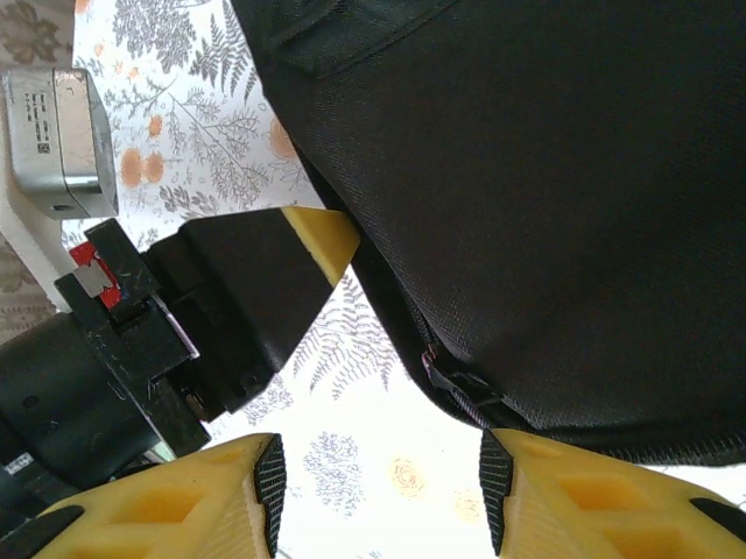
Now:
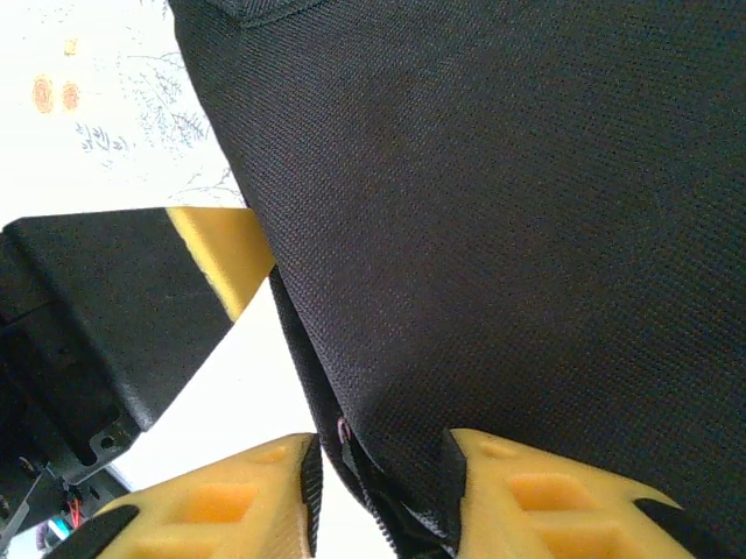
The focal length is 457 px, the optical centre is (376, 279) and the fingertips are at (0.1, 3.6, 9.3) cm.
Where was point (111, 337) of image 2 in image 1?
[252, 302]
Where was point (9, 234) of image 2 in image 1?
[182, 233]
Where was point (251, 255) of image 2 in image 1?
[341, 240]
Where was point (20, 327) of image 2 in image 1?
[191, 297]
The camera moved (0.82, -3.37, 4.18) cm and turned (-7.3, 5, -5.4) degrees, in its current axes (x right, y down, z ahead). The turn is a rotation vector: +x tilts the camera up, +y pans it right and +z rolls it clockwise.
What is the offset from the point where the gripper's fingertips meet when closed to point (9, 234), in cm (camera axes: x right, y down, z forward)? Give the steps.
Match in image 1: (182, 233)
Lens distortion: small
With the camera's turn undone = (182, 233) rotated by (7.3, -5, 5.4) degrees = (136, 148)
Shift in x = 136 - 9 = 127 px
Pixels from centre = 136 - 376 = -240 px
Depth = (focal length * move right - pixels from centre * move ahead) / shift = (457 * 0.82 - (-240) * 4.18) / 127 = (374.74 - (-1003.2)) / 127 = 1377.94 / 127 = 10.8 cm
Right of the camera = (x - centre x) * depth / focal length = (9 - 376) * 10.8 / 457 = -8.7 cm
Down from the camera = (y - centre y) * depth / focal length = (234 - 279) * 10.8 / 457 = -1.1 cm
Offset = (right, down, depth) - fingertips = (-8.7, -1.1, 10.8) - (0.1, 3.6, 9.3) = (-8.8, -4.7, 1.5) cm
Between the fingers? no
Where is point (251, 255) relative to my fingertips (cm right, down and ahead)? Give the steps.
Match in image 1: (341, 240)
Lens distortion: small
With the camera's turn undone = (341, 240) rotated by (7.3, -5, 5.4) degrees = (306, 175)
Shift in y = 175 - 255 = -80 px
Pixels from centre = 175 - 279 = -104 px
Depth = (focal length * move down - pixels from centre * move ahead) / shift = (457 * (-3.37) - (-104) * 4.18) / (-80) = (-1540.09 - (-434.72)) / (-80) = -1105.37 / (-80) = 13.8 cm
Right of the camera = (x - centre x) * depth / focal length = (251 - 376) * 13.8 / 457 = -3.8 cm
Down from the camera = (y - centre y) * depth / focal length = (255 - 279) * 13.8 / 457 = -0.7 cm
Offset = (right, down, depth) - fingertips = (-3.8, -0.7, 13.8) - (0.1, 3.6, 9.3) = (-3.9, -4.3, 4.5) cm
Between the fingers? no
